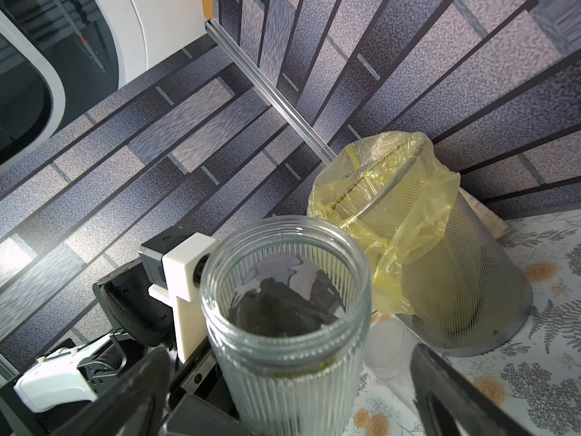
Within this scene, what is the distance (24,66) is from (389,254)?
250.3cm

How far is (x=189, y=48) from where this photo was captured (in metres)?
0.81

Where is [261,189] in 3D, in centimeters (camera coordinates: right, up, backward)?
(-9.5, 8.6, -80.4)

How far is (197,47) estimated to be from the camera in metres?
0.81

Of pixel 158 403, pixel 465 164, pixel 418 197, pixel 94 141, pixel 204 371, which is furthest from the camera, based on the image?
pixel 94 141

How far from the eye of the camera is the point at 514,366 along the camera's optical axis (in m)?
0.32

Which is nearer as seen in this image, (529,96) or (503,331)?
(503,331)

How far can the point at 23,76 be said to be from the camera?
5.397 ft

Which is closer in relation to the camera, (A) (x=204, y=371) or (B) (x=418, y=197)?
(A) (x=204, y=371)

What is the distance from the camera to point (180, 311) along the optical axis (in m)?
0.16

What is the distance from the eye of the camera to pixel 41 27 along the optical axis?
152.6cm

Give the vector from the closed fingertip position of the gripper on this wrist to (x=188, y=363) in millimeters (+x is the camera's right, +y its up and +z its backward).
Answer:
(-72, -45, -77)

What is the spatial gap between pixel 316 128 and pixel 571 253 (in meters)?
0.66

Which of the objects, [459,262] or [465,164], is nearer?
[459,262]

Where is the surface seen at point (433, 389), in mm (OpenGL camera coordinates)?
(49, -55, -85)

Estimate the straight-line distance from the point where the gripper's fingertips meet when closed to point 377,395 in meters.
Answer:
0.45

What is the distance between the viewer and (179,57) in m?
0.79

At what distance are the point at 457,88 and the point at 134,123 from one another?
828 millimetres

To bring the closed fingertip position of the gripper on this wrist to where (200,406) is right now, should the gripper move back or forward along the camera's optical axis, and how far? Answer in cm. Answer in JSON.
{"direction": "forward", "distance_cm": 4.3}

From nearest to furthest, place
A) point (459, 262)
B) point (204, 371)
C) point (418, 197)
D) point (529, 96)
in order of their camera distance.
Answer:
point (204, 371) → point (418, 197) → point (459, 262) → point (529, 96)

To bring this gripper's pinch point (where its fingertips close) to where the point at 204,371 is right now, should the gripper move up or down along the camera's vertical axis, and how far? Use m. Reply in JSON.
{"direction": "down", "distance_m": 0.050}

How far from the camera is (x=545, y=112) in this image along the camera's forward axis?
0.40 metres

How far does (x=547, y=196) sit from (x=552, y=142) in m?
0.11

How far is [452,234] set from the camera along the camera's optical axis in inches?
12.49

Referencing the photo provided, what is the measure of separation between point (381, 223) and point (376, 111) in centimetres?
41.9

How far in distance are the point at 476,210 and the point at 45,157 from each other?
105.5 centimetres

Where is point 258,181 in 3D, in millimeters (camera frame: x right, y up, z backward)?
(-106, 111, -806)
